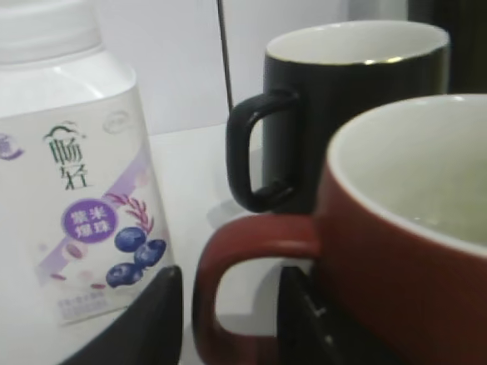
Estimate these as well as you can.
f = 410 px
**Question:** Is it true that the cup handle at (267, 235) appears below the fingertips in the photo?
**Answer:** No.

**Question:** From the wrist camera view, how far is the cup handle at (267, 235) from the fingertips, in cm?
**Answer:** About 3cm from the cup handle at (267, 235).

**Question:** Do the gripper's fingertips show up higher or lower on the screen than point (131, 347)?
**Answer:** The gripper's fingertips are higher in the image.

